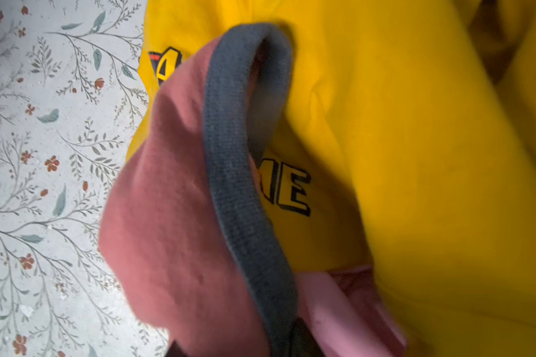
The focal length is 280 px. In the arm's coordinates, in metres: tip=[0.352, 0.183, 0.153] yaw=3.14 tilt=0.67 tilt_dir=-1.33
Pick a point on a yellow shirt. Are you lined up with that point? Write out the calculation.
Yellow shirt: pixel (419, 106)
Going straight down, the gripper lands at: (242, 333)
Offset right in the picture ≈ 0.058 m
Offset up in the picture ≈ 0.066 m
Picture right, in the arm's axes = (cos(yaw), sin(yaw)) = (cos(3.14), sin(3.14)) = (-1.000, 0.002)
Picture up, in the arm's axes = (-sin(yaw), cos(yaw)) = (-0.002, -1.000)
Move = offset right × picture right + offset up × picture up = 0.058 × (-1.000, 0.002) + 0.066 × (-0.002, -1.000) = (-0.058, -0.066) m
New position = tip + move = (0.352, 0.183) + (-0.058, -0.066) = (0.294, 0.117) m
Length of the move = √((-0.058)² + (-0.066)²) = 0.088 m
Lined up (within 0.02 m)? 0.088 ≥ 0.02, so no
